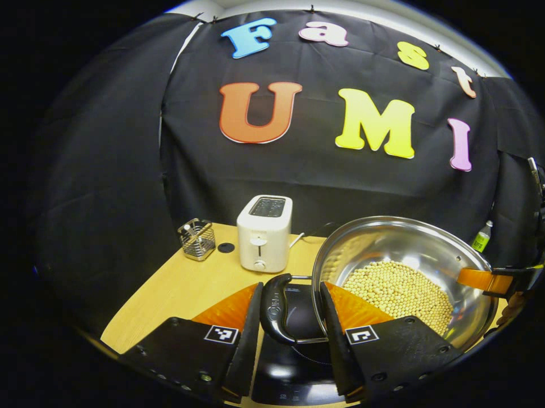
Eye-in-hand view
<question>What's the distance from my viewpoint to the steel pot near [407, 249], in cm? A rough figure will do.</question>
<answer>22</answer>
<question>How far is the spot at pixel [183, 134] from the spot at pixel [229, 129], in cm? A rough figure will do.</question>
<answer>22</answer>
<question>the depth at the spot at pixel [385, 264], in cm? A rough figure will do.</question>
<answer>22</answer>
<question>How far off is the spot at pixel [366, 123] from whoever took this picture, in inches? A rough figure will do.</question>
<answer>23</answer>
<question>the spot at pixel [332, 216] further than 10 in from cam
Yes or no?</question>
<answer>yes</answer>
